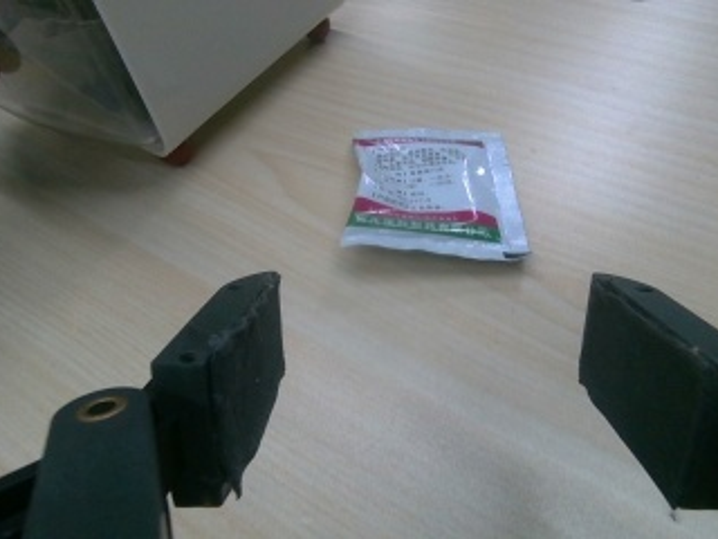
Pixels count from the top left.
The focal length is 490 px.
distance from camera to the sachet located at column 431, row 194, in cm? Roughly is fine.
19 centimetres
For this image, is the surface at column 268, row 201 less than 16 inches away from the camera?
yep
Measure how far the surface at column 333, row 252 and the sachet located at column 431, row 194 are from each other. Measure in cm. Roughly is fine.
5 centimetres
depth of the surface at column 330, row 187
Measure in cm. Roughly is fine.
21 centimetres
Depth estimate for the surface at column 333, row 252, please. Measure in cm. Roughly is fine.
19 centimetres
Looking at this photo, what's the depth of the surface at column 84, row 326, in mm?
180 millimetres
